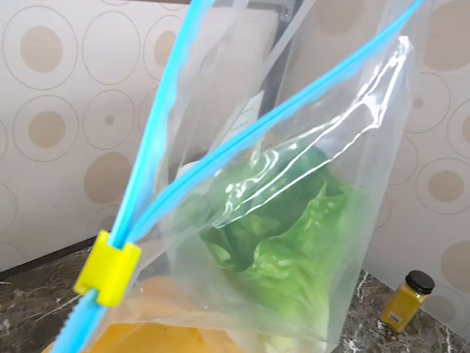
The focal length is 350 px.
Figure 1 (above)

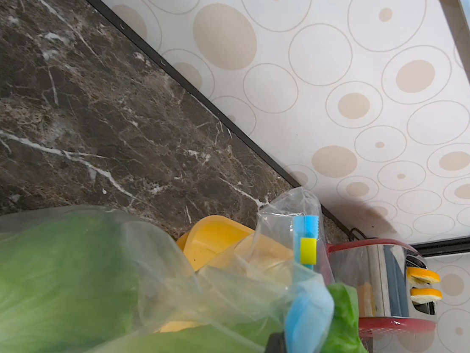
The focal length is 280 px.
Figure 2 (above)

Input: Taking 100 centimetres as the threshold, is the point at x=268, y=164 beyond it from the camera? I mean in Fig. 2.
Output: no
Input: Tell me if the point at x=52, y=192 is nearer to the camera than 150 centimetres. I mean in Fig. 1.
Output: yes
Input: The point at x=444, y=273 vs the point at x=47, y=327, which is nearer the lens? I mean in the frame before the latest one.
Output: Looking at the point at x=444, y=273 and the point at x=47, y=327, the camera sits closer to the point at x=47, y=327.
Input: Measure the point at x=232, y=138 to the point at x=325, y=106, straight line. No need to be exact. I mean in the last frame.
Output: Between the point at x=232, y=138 and the point at x=325, y=106, the distance is 19 centimetres.
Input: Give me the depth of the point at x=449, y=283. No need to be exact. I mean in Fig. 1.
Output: In camera coordinates, the point at x=449, y=283 has a depth of 74 centimetres.
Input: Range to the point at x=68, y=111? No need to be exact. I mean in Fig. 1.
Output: The range from the camera to the point at x=68, y=111 is 56 centimetres.
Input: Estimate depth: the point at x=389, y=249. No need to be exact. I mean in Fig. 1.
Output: From the lens, the point at x=389, y=249 is about 81 centimetres away.
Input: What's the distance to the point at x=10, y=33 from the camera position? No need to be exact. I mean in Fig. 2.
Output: Along the camera's viewing axis, the point at x=10, y=33 is 39 centimetres out.
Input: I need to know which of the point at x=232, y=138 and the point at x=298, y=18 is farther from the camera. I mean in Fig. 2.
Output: Seen from the camera, of the point at x=232, y=138 and the point at x=298, y=18 the further one is the point at x=232, y=138.
